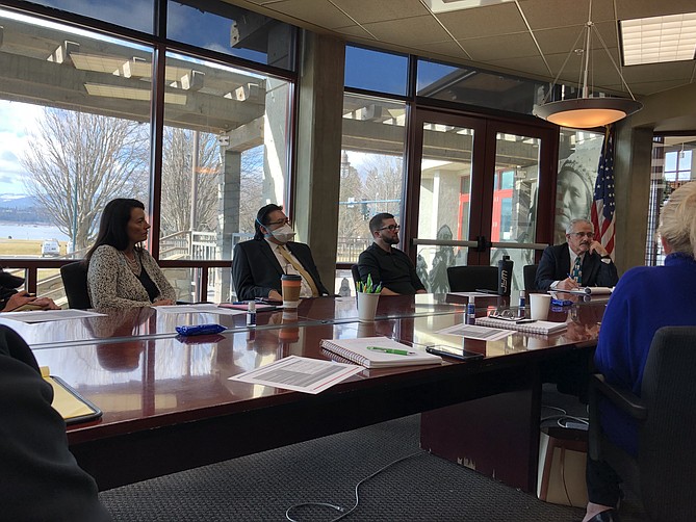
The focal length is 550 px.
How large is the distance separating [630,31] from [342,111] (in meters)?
2.50

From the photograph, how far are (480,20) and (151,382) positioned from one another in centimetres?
419

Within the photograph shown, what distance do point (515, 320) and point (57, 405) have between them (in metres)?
1.76

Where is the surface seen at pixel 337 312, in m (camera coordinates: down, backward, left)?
(0.24, -2.51, 0.05)

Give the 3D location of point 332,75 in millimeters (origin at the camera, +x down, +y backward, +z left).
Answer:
(-1697, -5004, 142)

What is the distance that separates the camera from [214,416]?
1.09 m

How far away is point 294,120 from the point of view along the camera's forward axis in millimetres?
5118

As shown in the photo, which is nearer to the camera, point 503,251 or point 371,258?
point 371,258

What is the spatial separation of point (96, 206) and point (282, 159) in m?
1.73

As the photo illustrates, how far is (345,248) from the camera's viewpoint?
5516 mm

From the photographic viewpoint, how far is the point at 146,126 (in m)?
4.39

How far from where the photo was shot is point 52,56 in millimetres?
3947

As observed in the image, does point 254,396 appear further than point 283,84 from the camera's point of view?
No

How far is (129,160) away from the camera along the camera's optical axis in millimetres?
4310

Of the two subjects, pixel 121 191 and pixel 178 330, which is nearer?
pixel 178 330

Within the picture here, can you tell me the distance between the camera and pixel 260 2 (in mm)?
4211

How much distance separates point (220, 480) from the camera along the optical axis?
2344 mm

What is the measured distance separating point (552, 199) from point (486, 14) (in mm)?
3026

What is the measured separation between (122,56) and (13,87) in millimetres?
820

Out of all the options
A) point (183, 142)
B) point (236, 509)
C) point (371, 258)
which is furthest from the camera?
point (183, 142)

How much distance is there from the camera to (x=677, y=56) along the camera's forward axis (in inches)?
196

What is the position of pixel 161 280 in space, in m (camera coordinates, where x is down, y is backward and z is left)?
(0.11, -3.07, 1.04)

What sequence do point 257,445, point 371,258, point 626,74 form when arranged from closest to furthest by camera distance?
point 257,445 < point 371,258 < point 626,74
